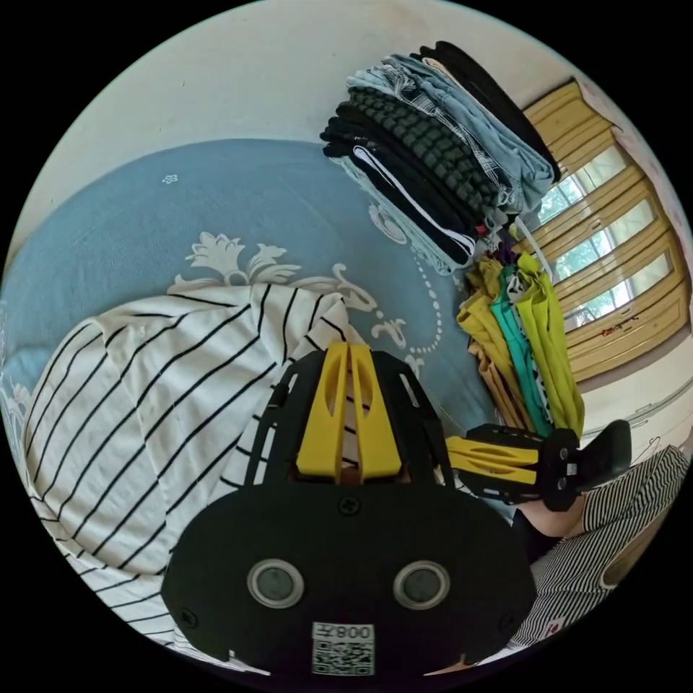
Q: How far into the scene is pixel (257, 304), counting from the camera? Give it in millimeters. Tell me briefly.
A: The camera sees pixel (257, 304) at a depth of 192 mm.
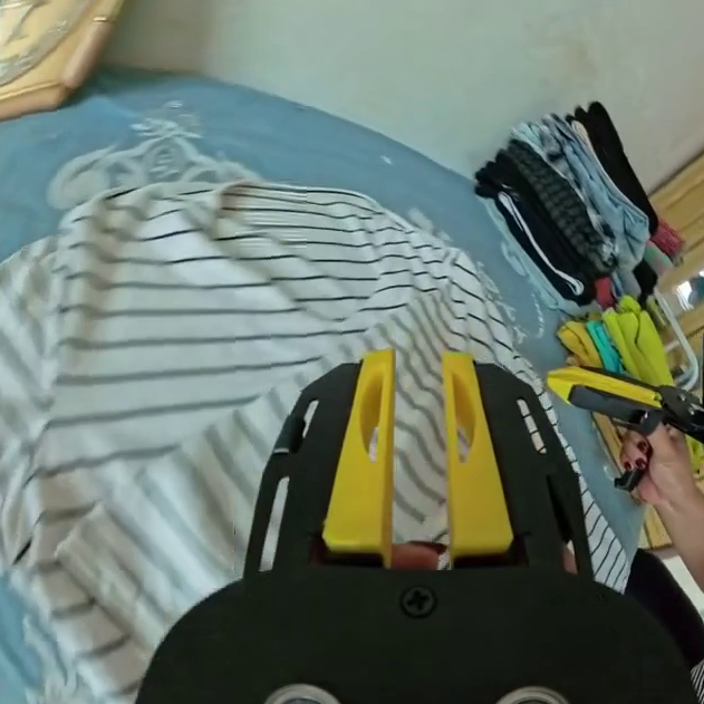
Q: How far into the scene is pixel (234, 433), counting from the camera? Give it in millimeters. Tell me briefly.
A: The camera sees pixel (234, 433) at a depth of 242 mm.
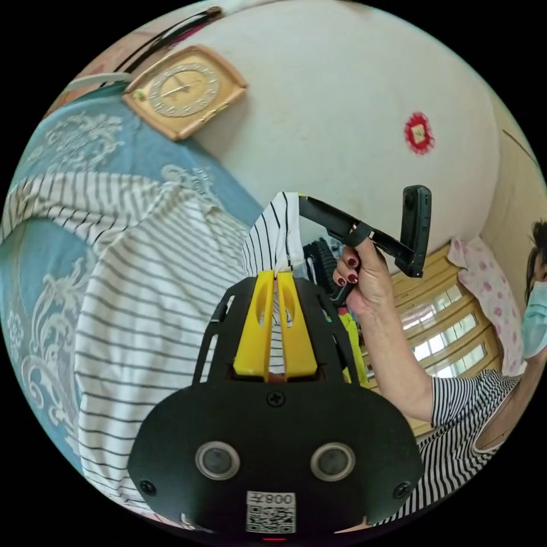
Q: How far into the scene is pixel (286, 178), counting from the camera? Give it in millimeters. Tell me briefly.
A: The camera sees pixel (286, 178) at a depth of 882 mm.
